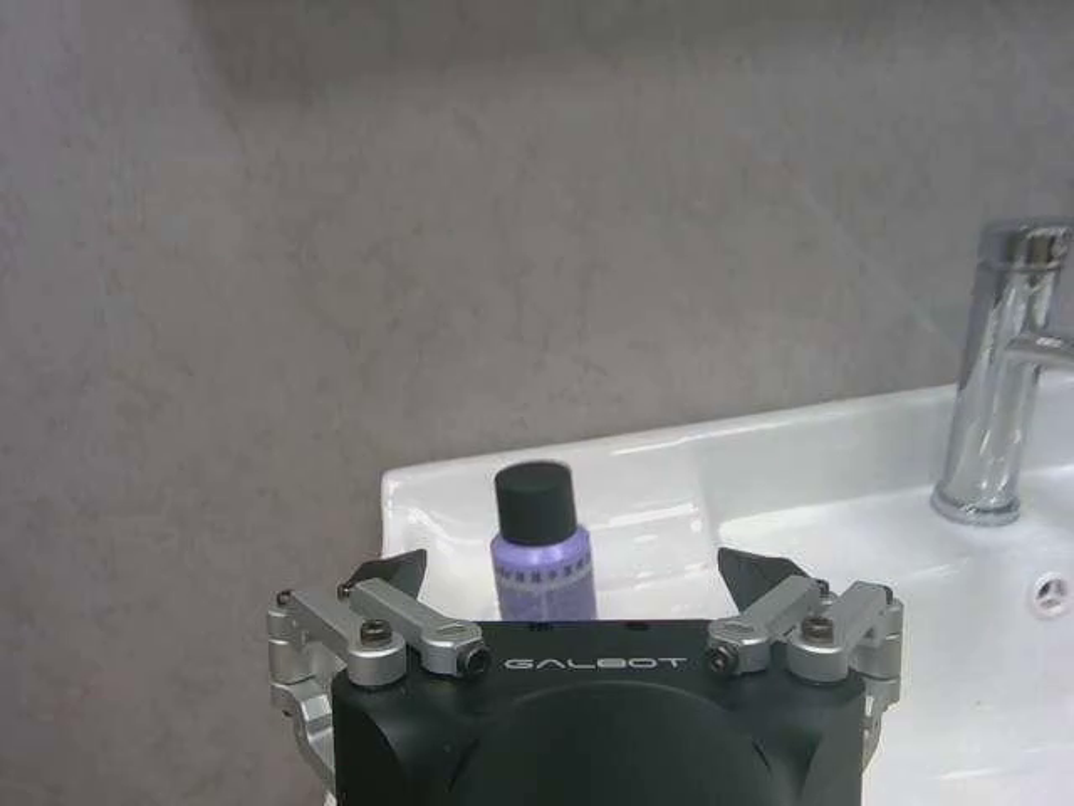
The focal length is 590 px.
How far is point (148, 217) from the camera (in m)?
0.32
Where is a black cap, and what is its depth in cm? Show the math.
Pixel: (541, 533)
Endpoints: (530, 463), (541, 546)
Apparent size = √((541 − 530)² + (546 − 463)²) = 84 px
Physical size ≈ 3.8 cm
Depth = focal length × physical size ÷ apparent size = 590 × 3.8 ÷ 84 = 26.7 cm
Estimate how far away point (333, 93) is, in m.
0.31
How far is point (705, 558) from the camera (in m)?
0.37
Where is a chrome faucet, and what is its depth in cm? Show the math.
Pixel: (1001, 376)
Endpoints: (985, 525), (1043, 218)
Apparent size = √((1043 − 985)² + (525 − 218)²) = 312 px
Physical size ≈ 19.1 cm
Depth = focal length × physical size ÷ apparent size = 590 × 19.1 ÷ 312 = 36.1 cm
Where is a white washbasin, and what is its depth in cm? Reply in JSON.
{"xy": [705, 472], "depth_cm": 38.9}
